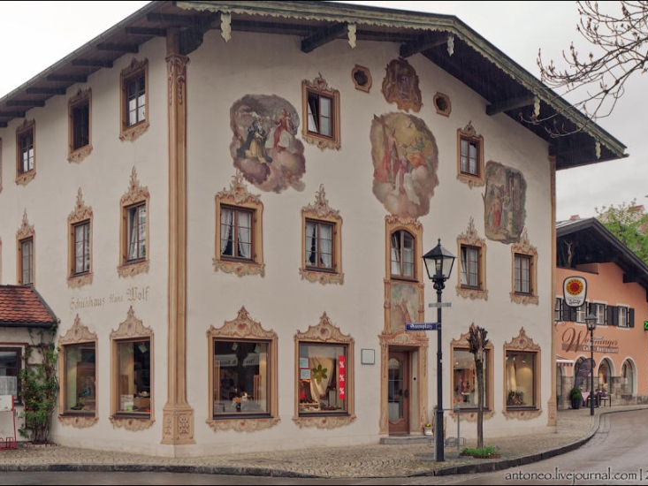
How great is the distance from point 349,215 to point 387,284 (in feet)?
6.23

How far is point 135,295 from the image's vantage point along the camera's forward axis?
19.9m

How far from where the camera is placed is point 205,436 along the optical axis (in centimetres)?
1892

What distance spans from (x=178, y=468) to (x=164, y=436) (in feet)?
5.67

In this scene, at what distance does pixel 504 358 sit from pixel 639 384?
2548 centimetres

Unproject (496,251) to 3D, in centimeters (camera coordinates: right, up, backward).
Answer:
(443, -22, -2576)

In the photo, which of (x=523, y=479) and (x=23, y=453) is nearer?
(x=523, y=479)

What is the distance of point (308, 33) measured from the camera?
21390 millimetres

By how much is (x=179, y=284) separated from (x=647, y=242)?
44.5 metres

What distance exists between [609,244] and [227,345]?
27.4 metres

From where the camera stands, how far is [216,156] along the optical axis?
19.7m

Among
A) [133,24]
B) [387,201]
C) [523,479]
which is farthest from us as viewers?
[387,201]

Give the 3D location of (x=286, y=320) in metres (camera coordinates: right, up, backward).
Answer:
(-0.76, -1.59, -20.58)

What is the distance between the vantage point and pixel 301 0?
19.7m

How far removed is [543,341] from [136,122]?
42.2 feet

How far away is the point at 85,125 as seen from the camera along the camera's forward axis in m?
22.5

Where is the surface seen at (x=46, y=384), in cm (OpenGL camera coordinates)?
(-618, -316, -2230)

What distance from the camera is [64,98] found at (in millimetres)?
23146

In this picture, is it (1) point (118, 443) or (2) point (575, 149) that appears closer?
(1) point (118, 443)

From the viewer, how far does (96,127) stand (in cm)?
2174

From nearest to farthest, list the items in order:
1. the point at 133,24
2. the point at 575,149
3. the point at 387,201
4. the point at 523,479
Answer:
the point at 523,479
the point at 133,24
the point at 387,201
the point at 575,149

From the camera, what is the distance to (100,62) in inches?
831

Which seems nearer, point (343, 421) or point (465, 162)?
point (343, 421)
